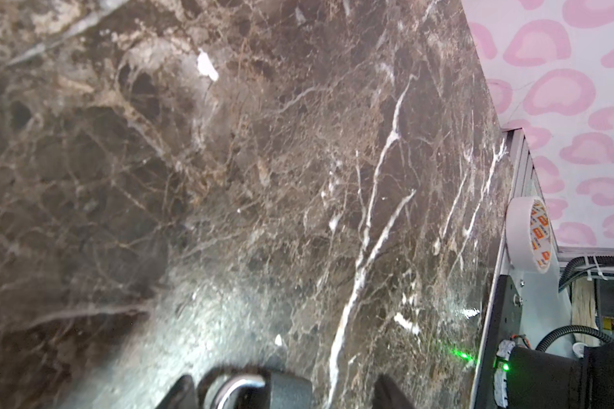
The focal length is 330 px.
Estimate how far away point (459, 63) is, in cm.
32.4
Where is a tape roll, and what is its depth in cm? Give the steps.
Location: (527, 215)
Opposite edges: (526, 197), (531, 271)
Apparent size = sqrt((531 - 526)**2 + (271 - 197)**2) = 74 px
Actual size ~ 8.7 cm
Distance from the camera = focal length * actual size / apparent size = 330 * 8.7 / 74 = 38.8 cm
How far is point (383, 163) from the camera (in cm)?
22.4
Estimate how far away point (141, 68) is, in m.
0.118
